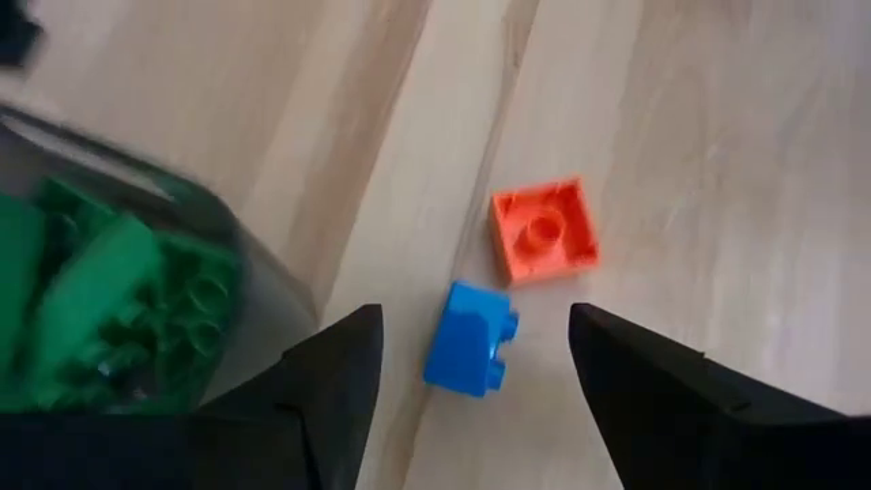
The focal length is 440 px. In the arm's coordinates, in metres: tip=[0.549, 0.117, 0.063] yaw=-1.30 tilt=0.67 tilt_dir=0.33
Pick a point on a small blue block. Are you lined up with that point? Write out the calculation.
Small blue block: pixel (464, 368)
Spot straight below the gripper: (472, 339)
Gap right in the picture ≈ -0.003 m
Gap up in the picture ≈ -0.010 m
Picture right, in the arm's axes = (cos(yaw), sin(yaw)) = (cos(-1.30), sin(-1.30)) = (0.267, -0.964)
Picture up, in the arm's axes = (-sin(yaw), cos(yaw)) = (0.964, 0.267)
Move = gap right × picture right + gap up × picture up = -0.003 × (0.267, -0.964) + (-0.010) × (0.964, 0.267) = (-0.010, 0.000) m
Goal = tip + move = (0.549, 0.117) + (-0.010, 0.000) = (0.539, 0.117) m
Distance to move = √((-0.010)² + 0.000²) = 0.010 m
Lined up (within 0.02 m)? 0.010 < 0.02, so yes
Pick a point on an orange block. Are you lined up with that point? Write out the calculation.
Orange block: pixel (546, 242)
Spot straight below the gripper: (472, 339)
Gap right in the picture ≈ 0.026 m
Gap up in the picture ≈ 0.033 m
Picture right, in the arm's axes = (cos(yaw), sin(yaw)) = (cos(-1.30), sin(-1.30)) = (0.267, -0.964)
Picture up, in the arm's axes = (-sin(yaw), cos(yaw)) = (0.964, 0.267)
Move = gap right × picture right + gap up × picture up = 0.026 × (0.267, -0.964) + 0.033 × (0.964, 0.267) = (0.039, -0.016) m
Goal = tip + move = (0.549, 0.117) + (0.039, -0.016) = (0.588, 0.101) m
Distance to move = √(0.039² + (-0.016)²) = 0.042 m
Lined up (within 0.02 m)? 0.042 ≥ 0.02, so no
